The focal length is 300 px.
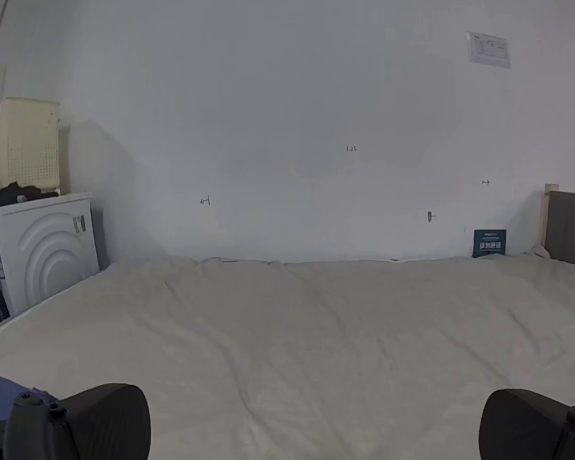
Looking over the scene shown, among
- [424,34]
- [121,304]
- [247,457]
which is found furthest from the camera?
[424,34]

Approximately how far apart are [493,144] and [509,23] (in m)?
0.675

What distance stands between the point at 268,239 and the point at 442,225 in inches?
30.19

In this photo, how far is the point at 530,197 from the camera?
1080 millimetres

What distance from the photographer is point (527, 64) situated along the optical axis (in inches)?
38.19

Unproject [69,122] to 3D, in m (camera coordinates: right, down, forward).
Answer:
(-1.274, -0.623, 1.367)

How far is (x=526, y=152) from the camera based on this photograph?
105.3 centimetres

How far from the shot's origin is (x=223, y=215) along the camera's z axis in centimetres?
130.8

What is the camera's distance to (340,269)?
1.058m

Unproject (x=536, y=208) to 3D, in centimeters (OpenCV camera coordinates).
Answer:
(118.1, -11.8, 108.1)

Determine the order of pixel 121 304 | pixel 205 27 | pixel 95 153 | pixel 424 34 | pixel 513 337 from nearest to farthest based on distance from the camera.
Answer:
pixel 513 337 < pixel 121 304 < pixel 424 34 < pixel 205 27 < pixel 95 153

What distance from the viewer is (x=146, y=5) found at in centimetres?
118.8

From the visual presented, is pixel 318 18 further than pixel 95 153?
No

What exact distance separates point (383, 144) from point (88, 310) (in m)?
1.220

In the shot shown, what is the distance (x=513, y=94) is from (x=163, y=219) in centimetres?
176.4

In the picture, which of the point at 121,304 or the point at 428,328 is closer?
the point at 428,328

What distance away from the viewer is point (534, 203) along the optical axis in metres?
1.080

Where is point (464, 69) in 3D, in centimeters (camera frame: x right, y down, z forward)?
(76.7, -73.1, 104.2)

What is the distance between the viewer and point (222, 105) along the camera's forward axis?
1.230m

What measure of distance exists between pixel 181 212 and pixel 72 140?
86.4 centimetres

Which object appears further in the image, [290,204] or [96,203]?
[96,203]

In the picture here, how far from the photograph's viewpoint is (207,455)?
30.7 centimetres

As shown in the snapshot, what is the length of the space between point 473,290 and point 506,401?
857 millimetres
